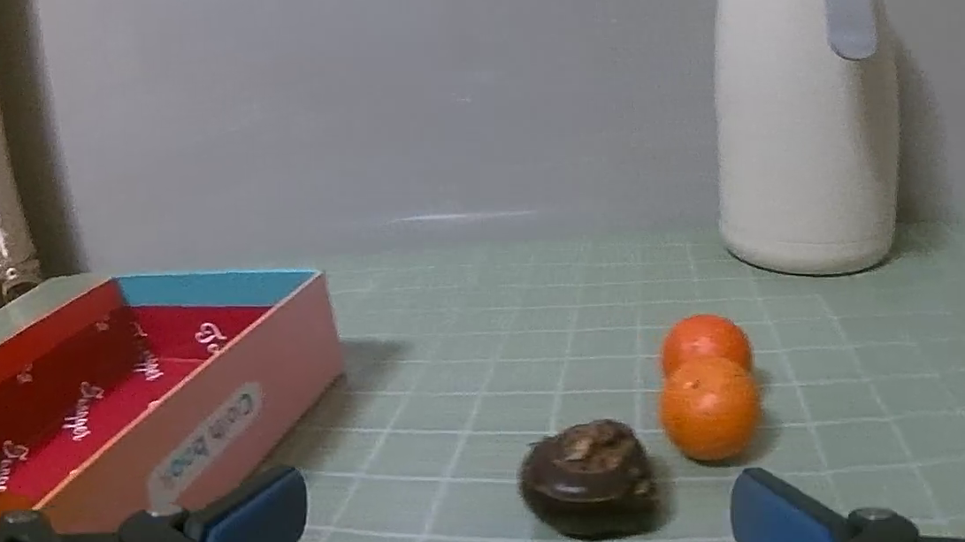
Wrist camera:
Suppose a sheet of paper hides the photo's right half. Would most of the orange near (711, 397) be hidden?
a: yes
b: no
a

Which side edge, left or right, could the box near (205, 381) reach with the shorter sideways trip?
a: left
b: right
a

